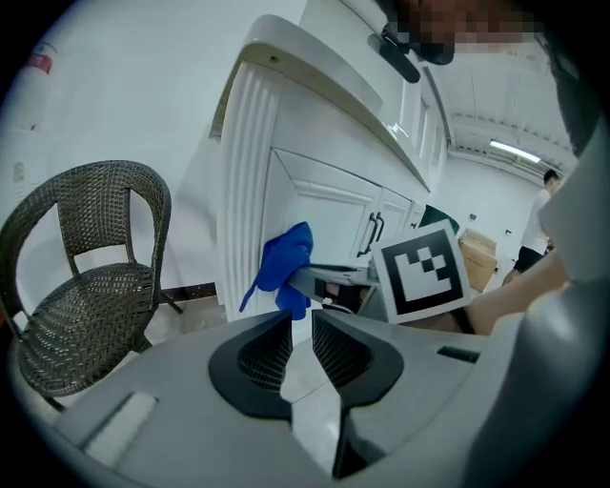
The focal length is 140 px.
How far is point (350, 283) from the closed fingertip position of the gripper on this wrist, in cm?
3.9

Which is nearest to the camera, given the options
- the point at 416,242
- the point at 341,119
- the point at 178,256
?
the point at 416,242

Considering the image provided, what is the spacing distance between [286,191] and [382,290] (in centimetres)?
14.9

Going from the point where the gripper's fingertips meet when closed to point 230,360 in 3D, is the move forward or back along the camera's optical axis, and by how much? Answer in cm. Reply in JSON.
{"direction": "back", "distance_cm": 6.3}

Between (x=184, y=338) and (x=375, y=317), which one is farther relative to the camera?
(x=375, y=317)

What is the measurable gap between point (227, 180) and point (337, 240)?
0.734 ft

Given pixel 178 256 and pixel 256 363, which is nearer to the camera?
pixel 256 363

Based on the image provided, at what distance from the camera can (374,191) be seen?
292 mm

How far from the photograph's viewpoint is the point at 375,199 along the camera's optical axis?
0.31 metres

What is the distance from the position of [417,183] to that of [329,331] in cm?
65.3

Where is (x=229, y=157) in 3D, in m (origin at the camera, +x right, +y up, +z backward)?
(-0.073, 0.081, -0.122)

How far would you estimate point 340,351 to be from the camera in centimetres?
7.3

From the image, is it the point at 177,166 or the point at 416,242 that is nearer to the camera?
the point at 416,242

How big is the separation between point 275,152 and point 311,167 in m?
0.05

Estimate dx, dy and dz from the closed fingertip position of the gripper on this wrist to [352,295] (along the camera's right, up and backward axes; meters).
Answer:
(0.037, 0.001, -0.014)

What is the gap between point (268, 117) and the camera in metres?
0.12

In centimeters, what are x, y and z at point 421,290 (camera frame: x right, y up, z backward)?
(8.2, -3.5, -8.0)

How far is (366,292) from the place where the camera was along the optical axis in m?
0.11

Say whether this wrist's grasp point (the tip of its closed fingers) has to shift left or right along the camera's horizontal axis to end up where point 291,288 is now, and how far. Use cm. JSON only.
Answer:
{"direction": "left", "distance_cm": 2.4}

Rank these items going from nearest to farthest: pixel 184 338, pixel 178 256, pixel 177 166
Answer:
pixel 184 338
pixel 177 166
pixel 178 256

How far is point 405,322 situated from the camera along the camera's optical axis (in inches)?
3.27

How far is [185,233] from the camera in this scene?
49.1cm

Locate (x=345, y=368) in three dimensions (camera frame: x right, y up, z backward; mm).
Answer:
(25, -78, -68)

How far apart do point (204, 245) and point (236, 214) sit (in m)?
0.54

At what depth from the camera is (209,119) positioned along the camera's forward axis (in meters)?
0.39

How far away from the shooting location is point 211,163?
17.79 inches

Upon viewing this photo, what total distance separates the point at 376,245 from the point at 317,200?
0.422ft
